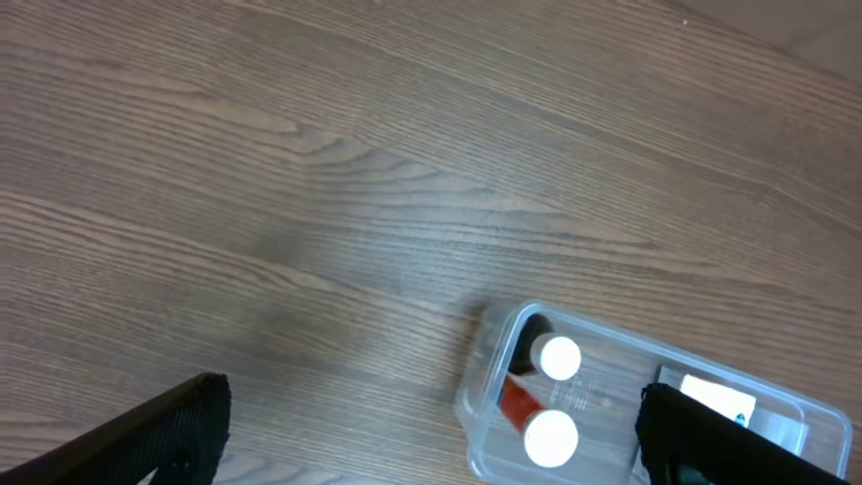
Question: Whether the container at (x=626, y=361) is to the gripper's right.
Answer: Yes.

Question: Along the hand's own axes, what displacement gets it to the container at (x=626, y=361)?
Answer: Right 194 mm, down 226 mm, forward 271 mm.

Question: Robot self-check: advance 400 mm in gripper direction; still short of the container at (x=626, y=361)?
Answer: No.

